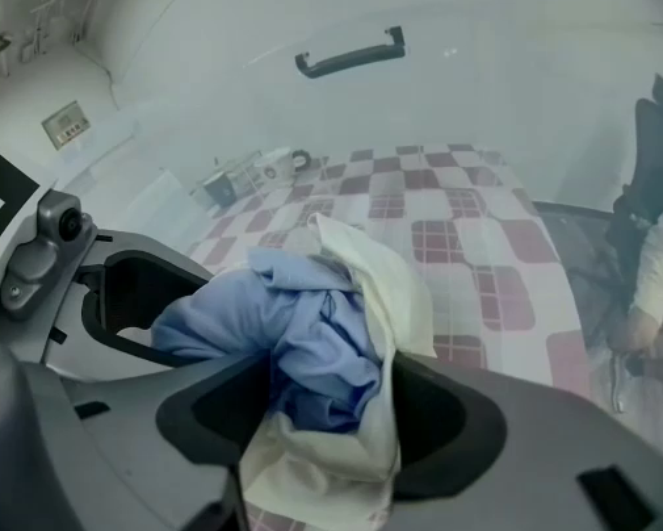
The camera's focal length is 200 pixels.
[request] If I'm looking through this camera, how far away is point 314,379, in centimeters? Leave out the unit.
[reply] 8.0
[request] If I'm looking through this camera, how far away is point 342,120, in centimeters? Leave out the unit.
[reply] 49.4
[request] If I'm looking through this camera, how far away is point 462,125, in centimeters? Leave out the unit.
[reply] 38.8
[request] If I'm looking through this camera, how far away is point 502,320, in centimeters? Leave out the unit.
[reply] 16.7
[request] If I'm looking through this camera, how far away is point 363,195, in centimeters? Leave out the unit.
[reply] 37.2
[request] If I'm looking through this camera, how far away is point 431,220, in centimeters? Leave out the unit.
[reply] 28.0
